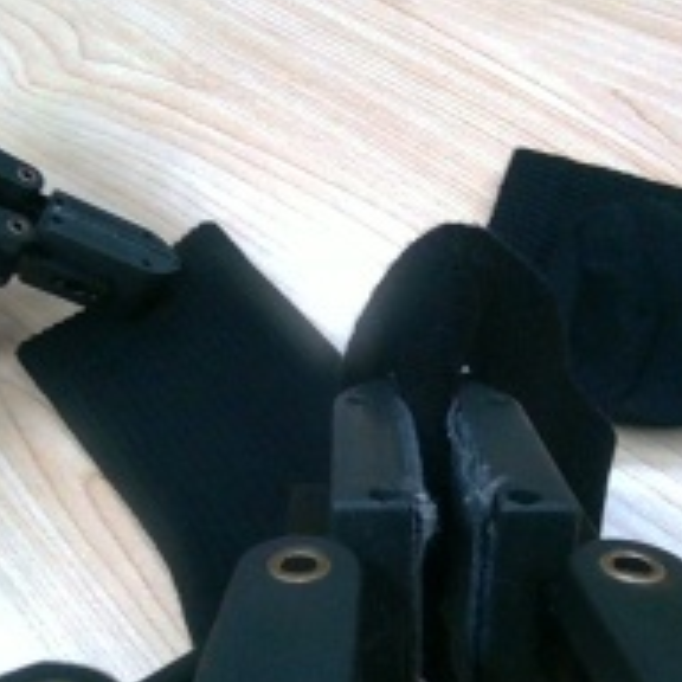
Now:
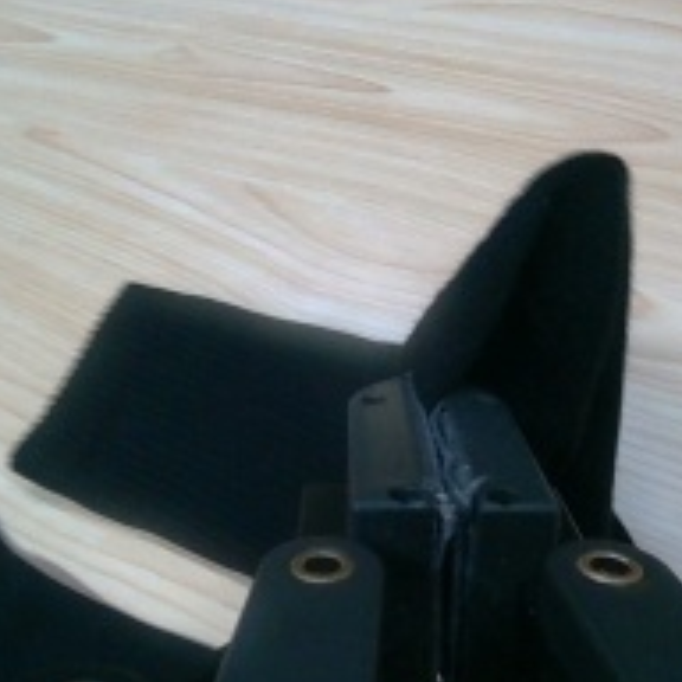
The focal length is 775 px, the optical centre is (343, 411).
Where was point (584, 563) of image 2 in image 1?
on the gripper
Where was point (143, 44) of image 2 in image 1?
out of view
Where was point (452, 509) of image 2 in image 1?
on the gripper
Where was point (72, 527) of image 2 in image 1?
hidden
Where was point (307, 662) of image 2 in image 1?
on the gripper
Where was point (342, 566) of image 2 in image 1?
on the gripper
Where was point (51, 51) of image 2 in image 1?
out of view
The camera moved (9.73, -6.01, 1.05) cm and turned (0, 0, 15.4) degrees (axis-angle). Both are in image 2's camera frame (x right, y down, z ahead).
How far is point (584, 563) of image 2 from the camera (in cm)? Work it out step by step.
Match in image 1: it moves with the camera, so can't triangulate
Depth ≈ 7.4 cm
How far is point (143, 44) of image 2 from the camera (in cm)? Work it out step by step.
Match in image 1: out of view, so can't triangulate
Depth ≈ 33.0 cm
